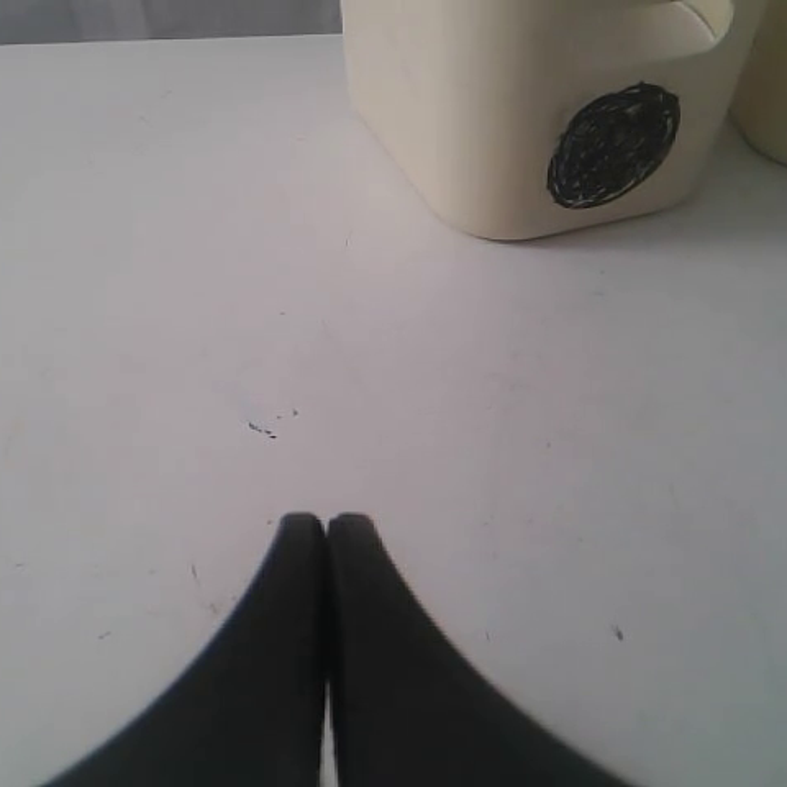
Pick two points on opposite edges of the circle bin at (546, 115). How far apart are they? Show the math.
Real size ~ 20.5 cm
Opposite edges: (366, 120), (722, 120)
Size in the image = 722 - 366 = 356 px
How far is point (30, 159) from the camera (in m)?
0.539
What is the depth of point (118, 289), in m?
0.414
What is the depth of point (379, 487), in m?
0.303
